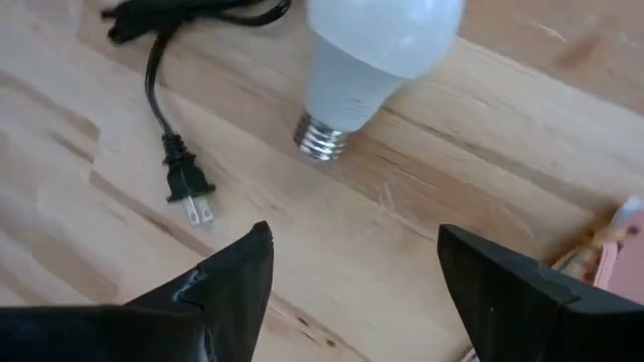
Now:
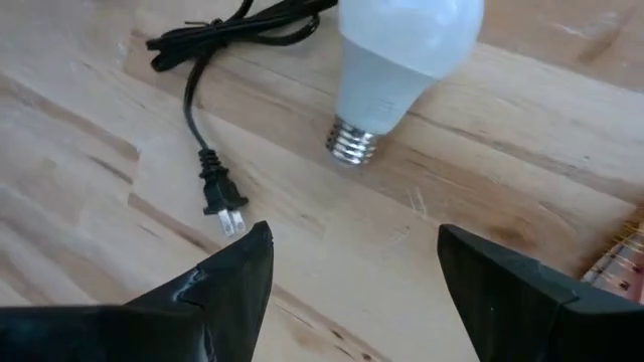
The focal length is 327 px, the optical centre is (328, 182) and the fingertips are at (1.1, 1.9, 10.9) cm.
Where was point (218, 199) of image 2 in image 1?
[183, 189]
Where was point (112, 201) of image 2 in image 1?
[72, 178]
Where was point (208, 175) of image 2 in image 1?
[173, 161]
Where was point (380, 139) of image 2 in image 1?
[351, 135]
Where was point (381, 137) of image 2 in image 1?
[351, 133]
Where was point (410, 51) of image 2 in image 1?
[380, 52]
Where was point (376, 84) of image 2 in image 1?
[346, 82]
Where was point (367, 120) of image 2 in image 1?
[336, 117]
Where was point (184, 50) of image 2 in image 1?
[143, 23]
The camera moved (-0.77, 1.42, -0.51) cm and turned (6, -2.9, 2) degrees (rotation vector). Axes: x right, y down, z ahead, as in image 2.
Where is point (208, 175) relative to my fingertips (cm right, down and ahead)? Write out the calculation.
Match in image 1: (173, 161)
Lens distortion: small
With the camera's turn undone = (173, 161) rotated by (-6, 2.9, -2) degrees = (193, 200)
Disparity in y = 200 - 175 = 25 px
Pixels from centre = 200 - 182 = 18 px
Depth = (focal length * move down - pixels from centre * move ahead) / disparity = (327 * 1.42 - 18 * (-0.51)) / 25 = (464.34 - (-9.18)) / 25 = 473.52 / 25 = 18.9 cm
Right of the camera = (x - centre x) * depth / focal length = (208 - 328) * 18.9 / 327 = -6.9 cm
Down from the camera = (y - centre y) * depth / focal length = (175 - 182) * 18.9 / 327 = -0.4 cm
From the fingertips = (right, down, depth) - fingertips = (-6.9, -0.4, 18.9) - (1.1, 1.9, 10.9) = (-8.0, -2.3, 8.0) cm
If I closed now, would that point be between the fingertips? no
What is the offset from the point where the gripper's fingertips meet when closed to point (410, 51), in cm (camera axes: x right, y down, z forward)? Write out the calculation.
Match in image 1: (380, 52)
Lens distortion: small
With the camera's turn undone = (380, 52) rotated by (-6, 2.9, -2) degrees = (391, 87)
Disparity in y = 87 - 51 = 36 px
Pixels from centre = 87 - 182 = -95 px
Depth = (focal length * move down - pixels from centre * move ahead) / disparity = (327 * 1.42 - (-95) * (-0.51)) / 36 = (464.34 - 48.45) / 36 = 415.89 / 36 = 11.6 cm
Right of the camera = (x - centre x) * depth / focal length = (410 - 328) * 11.6 / 327 = 2.9 cm
Down from the camera = (y - centre y) * depth / focal length = (51 - 182) * 11.6 / 327 = -4.6 cm
From the fingertips = (right, down, depth) - fingertips = (2.9, -4.6, 11.6) - (1.1, 1.9, 10.9) = (1.8, -6.5, 0.7) cm
If I closed now, would that point be between the fingertips? no
